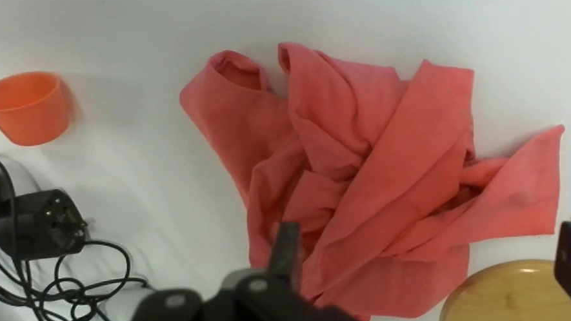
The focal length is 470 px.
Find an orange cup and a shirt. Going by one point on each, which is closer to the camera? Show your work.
Orange cup: pixel (27, 107), depth ≈ 36.4 cm
Shirt: pixel (399, 151), depth ≈ 32.7 cm
Depths: 32.7 < 36.4
Closer: shirt
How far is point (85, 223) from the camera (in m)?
0.469
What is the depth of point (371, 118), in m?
0.323
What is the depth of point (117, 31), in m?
0.373
